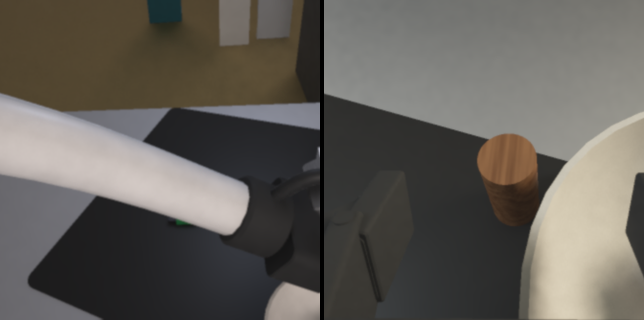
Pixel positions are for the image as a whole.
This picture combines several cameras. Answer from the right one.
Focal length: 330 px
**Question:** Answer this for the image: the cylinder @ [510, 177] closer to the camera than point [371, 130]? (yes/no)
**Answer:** yes

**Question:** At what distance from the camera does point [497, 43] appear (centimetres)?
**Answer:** 24.8 centimetres.

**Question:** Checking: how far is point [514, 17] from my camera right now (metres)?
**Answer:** Estimated at 0.261 metres.

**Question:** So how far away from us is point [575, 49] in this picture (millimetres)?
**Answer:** Somewhere near 232 millimetres.

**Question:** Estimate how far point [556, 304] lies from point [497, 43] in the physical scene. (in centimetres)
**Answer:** They're about 19.0 centimetres apart.

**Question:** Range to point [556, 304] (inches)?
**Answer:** It's roughly 5.0 inches from the lens.

